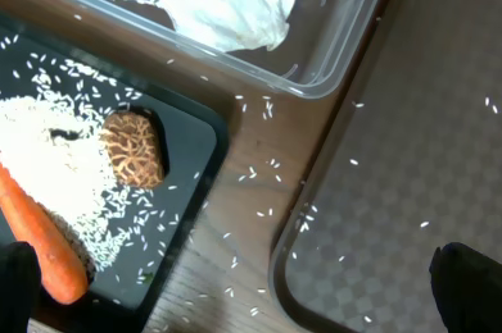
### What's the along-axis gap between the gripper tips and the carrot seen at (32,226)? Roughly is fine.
17 centimeters

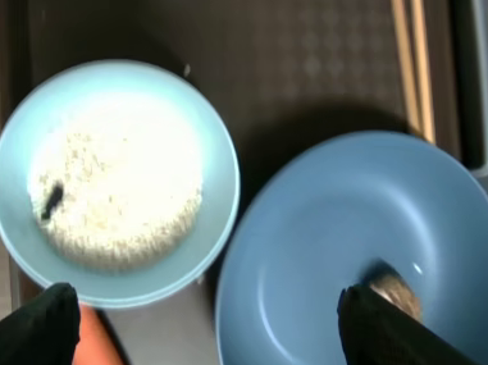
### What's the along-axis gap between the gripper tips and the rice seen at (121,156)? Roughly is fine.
14 centimeters

